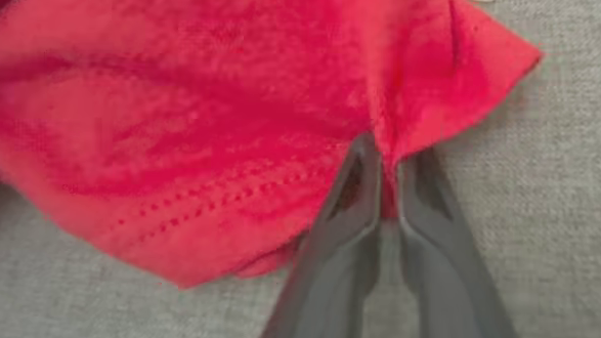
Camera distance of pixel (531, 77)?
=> roughly 10.0 cm
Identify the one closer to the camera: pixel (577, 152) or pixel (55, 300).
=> pixel (577, 152)
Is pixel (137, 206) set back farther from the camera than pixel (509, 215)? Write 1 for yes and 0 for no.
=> 1
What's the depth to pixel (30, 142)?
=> roughly 12.4 cm
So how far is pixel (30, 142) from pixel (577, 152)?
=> roughly 11.7 cm
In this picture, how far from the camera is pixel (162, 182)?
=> roughly 12.0 cm
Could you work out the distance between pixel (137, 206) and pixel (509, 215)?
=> roughly 7.9 cm
